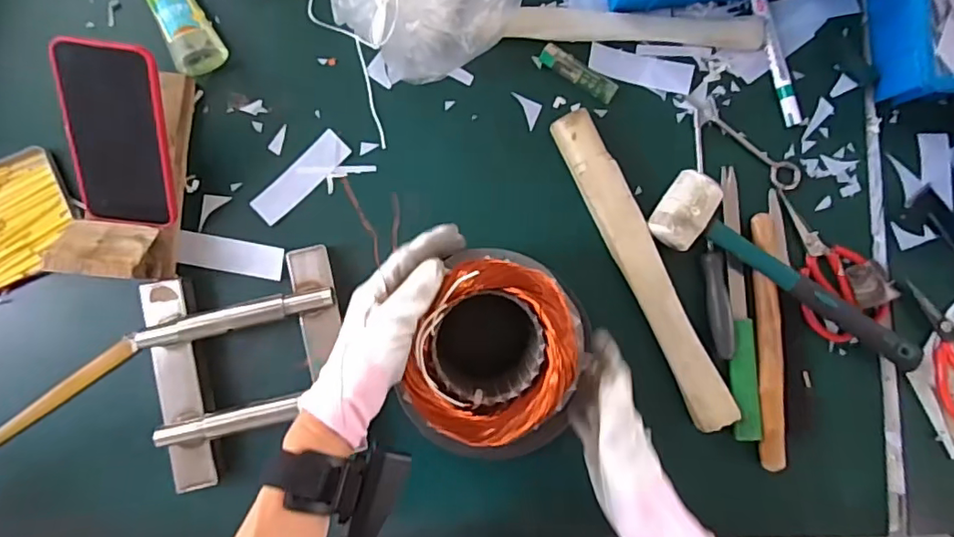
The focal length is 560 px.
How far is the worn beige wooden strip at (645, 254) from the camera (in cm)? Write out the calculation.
Edges: (567, 116), (722, 429)
Real size parallel to the image plane: about 34.5 cm
Size in the image = sqrt((722 - 567)^2 + (429 - 116)^2) = 349 px
Distance = focal length * real size / size in the image = 560 * 34.5 / 349 = 55.4 cm
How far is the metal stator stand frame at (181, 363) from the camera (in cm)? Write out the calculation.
Edges: (151, 365), (340, 318)
Real size parallel to the image plane: about 18.3 cm
Size in the image = sqrt((340 - 151)^2 + (365 - 318)^2) = 195 px
Distance = focal length * real size / size in the image = 560 * 18.3 / 195 = 52.6 cm
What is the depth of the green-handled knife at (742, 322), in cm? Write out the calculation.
Edges: (729, 167), (748, 443)
Real size parallel to the image plane: about 27.9 cm
Size in the image = sqrt((748 - 729)^2 + (443 - 167)^2) = 277 px
Distance = focal length * real size / size in the image = 560 * 27.9 / 277 = 56.4 cm
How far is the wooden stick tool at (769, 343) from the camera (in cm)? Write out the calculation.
Edges: (766, 213), (776, 473)
Real size parallel to the image plane: about 25.7 cm
Size in the image = sqrt((776 - 766)^2 + (473 - 213)^2) = 260 px
Distance = focal length * real size / size in the image = 560 * 25.7 / 260 = 55.4 cm
